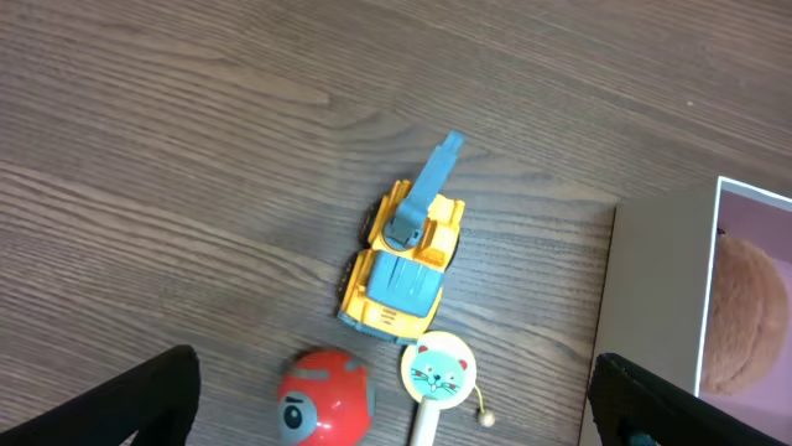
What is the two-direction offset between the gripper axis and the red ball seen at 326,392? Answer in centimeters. Left 3.9cm, then down 10.7cm.
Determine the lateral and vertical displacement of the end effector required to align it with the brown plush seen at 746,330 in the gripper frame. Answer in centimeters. Right 20.8cm, then down 8.9cm.
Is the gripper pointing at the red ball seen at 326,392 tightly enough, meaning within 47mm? No.
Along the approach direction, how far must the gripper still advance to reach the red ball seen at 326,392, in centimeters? 8.6cm.
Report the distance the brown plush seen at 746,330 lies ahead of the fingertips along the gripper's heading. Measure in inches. 4.5in.
